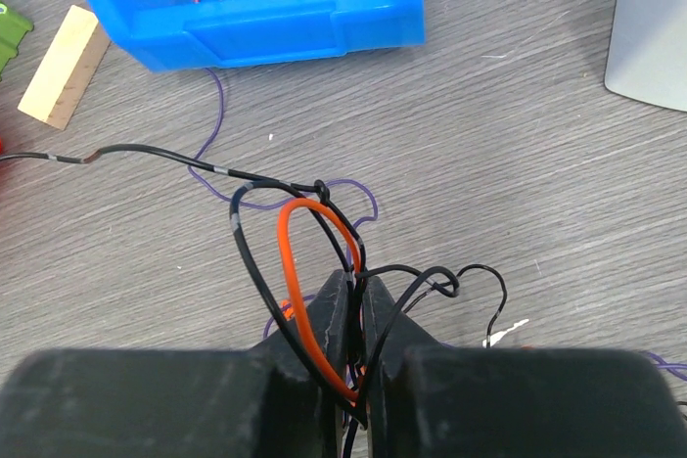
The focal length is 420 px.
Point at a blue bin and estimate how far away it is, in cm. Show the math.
Position in the image: (180, 34)
Opposite edges: (110, 35), (424, 35)
Size in pixels = 424 − 110 = 314 px
True size ≈ 15.2 cm
Depth = focal length × true size ÷ size in pixels = 420 × 15.2 ÷ 314 = 20.3 cm
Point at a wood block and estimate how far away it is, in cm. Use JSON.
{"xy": [76, 49], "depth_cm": 26.0}
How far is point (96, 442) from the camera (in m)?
0.03
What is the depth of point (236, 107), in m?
0.25
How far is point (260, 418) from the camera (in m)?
0.04
